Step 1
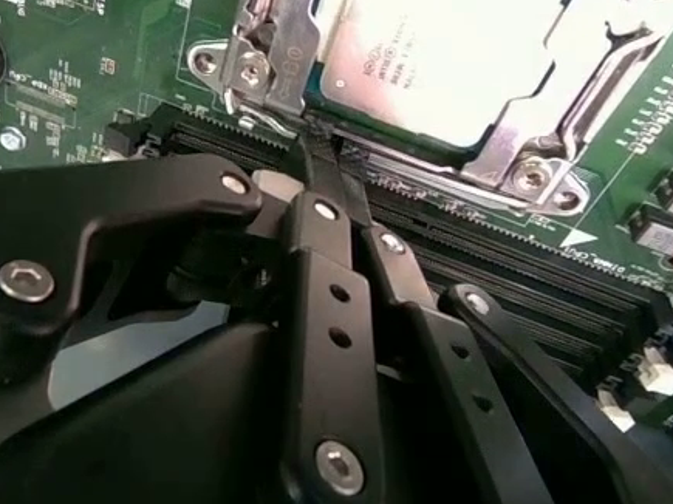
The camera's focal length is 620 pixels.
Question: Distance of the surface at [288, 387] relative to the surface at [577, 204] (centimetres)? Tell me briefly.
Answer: Around 10.7 cm.

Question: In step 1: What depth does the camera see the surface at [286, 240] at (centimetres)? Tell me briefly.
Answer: 10.5 cm, roughly.

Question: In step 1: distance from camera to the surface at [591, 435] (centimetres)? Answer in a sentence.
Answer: I'd say 9.7 cm.

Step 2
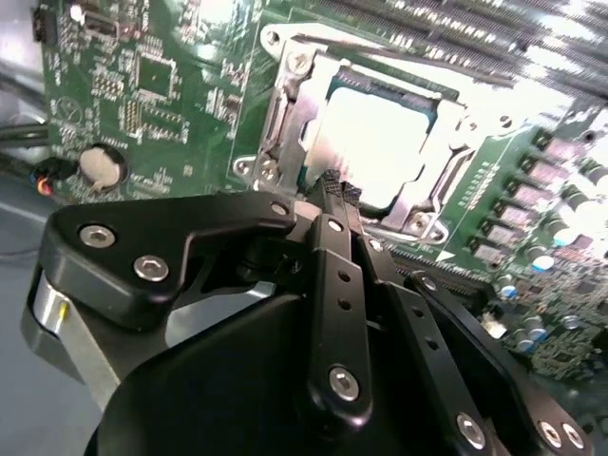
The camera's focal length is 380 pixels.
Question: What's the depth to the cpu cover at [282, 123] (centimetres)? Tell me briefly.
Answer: 15.3 cm.

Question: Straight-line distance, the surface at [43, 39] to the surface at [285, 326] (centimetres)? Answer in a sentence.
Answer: That's roughly 15.9 cm.

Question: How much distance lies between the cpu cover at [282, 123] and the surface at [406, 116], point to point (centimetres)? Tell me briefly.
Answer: Straight line: 4.8 cm.

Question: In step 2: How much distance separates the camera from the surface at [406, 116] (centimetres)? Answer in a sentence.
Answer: Its depth is about 14.1 cm.

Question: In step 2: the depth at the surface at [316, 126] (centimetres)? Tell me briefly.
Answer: Somewhere near 15.0 cm.

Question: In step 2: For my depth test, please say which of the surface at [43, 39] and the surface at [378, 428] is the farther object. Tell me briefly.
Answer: The surface at [43, 39], I'd say.

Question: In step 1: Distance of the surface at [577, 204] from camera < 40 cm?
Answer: Yes

